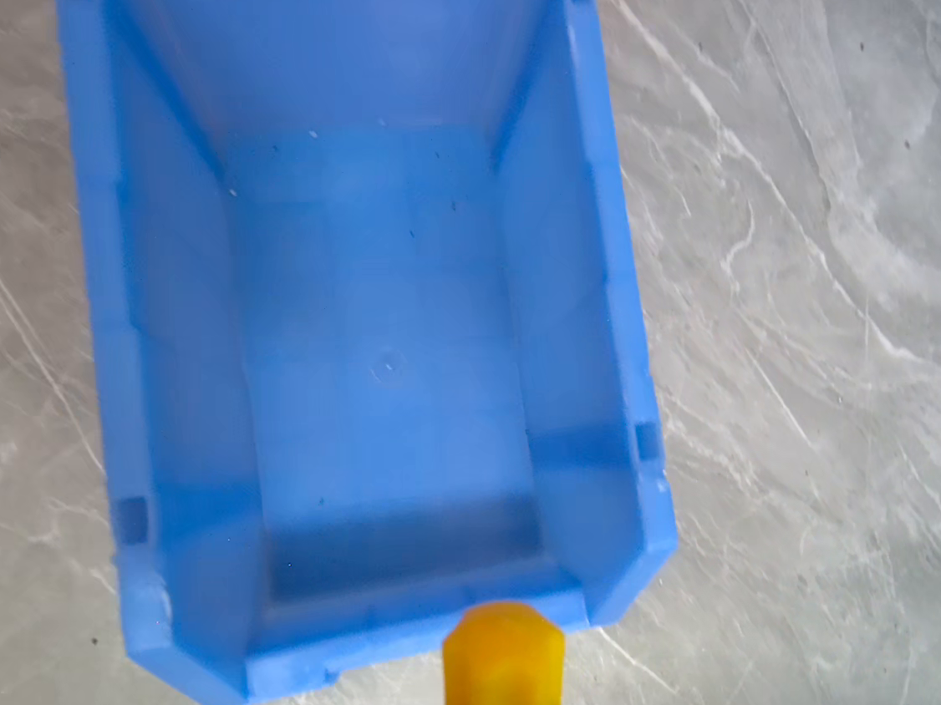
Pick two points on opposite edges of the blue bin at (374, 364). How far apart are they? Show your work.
Actual span: about 15.1 cm
Edge pixels: (92, 327), (633, 268)
Apparent span = sqrt((633 - 92)^2 + (327 - 268)^2) = 544 px
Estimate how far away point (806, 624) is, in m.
0.304
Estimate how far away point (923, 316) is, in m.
0.336
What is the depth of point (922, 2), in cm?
35.3
